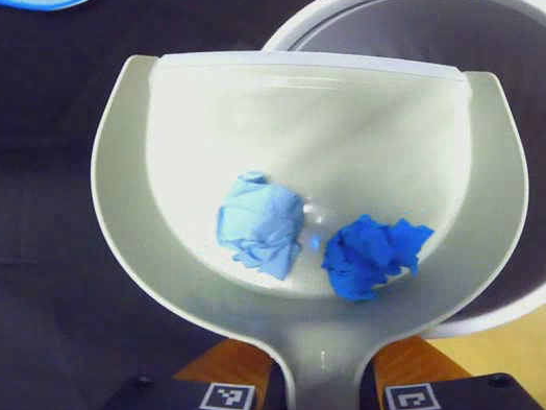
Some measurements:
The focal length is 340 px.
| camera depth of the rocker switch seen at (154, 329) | Not visible. |
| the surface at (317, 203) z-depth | 15 cm. |
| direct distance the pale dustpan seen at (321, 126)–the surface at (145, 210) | 9 cm. |
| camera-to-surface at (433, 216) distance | 15 cm. |
